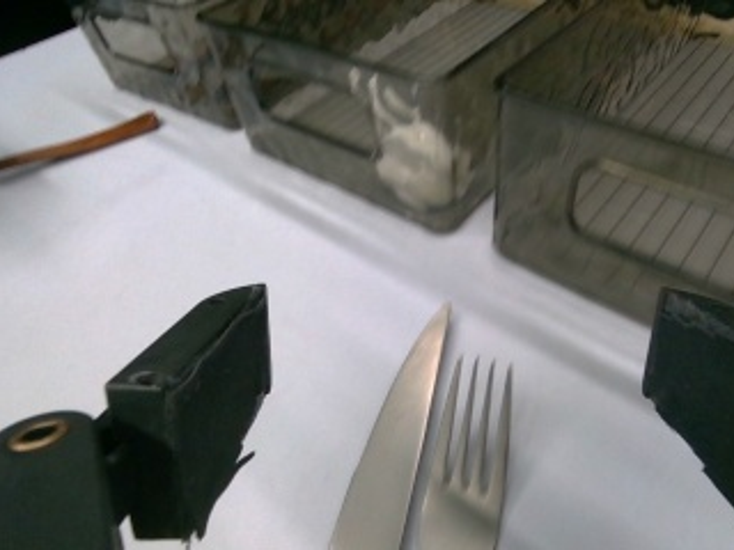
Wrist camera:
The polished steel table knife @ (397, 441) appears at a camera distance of 16.4 centimeters.
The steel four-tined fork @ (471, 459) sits 15.9 centimeters from the camera.
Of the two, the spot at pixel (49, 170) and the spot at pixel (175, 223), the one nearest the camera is the spot at pixel (175, 223).
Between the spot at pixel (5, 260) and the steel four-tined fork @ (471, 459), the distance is 26.0 centimeters.
